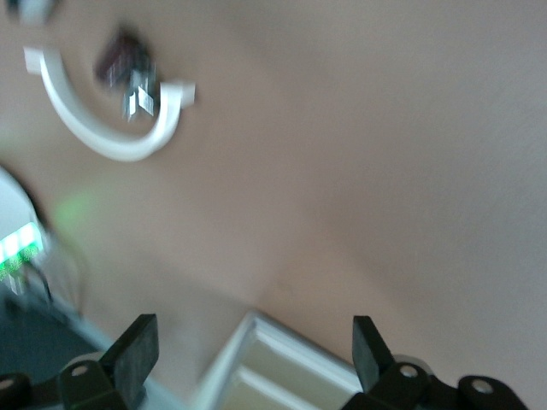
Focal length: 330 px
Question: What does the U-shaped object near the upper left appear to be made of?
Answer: Apparently smooth plastic

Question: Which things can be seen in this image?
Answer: White curved piece, green lights, white frame, black gripper jaws

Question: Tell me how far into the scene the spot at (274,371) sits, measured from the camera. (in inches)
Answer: 18.5 inches

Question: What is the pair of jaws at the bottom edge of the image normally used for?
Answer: They are normally used for grasping and holding objects.

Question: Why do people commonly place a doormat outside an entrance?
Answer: It allows people to wipe dirt and moisture from their shoes before entering.

